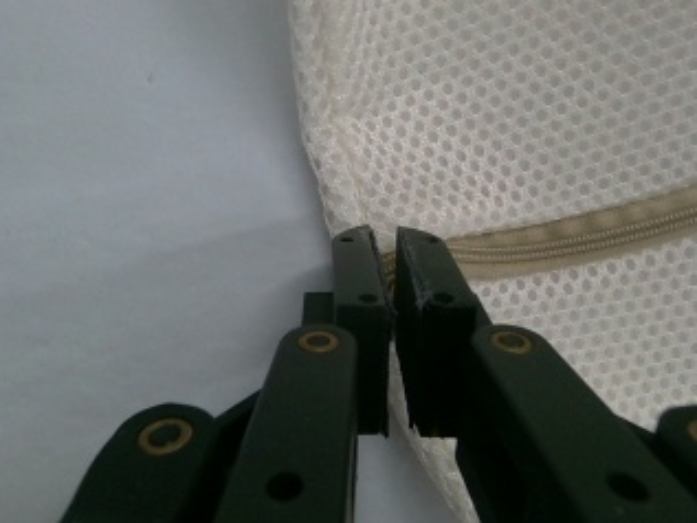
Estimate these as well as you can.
Distance from camera: which is greater, the zipper near (643, 218) or the spot at pixel (322, 170)? zipper near (643, 218)
How far back from the lens is the spot at pixel (601, 280)? [cm] Number only. 15.7
I'm checking: the spot at pixel (75, 260) further than 6 cm from the camera? Reply YES or NO. YES
Judge whether the spot at pixel (537, 115) lies more than 30 cm away from the camera. Reply YES or NO. NO
What is the depth value of the spot at pixel (3, 75)? [cm] Number only. 11.8
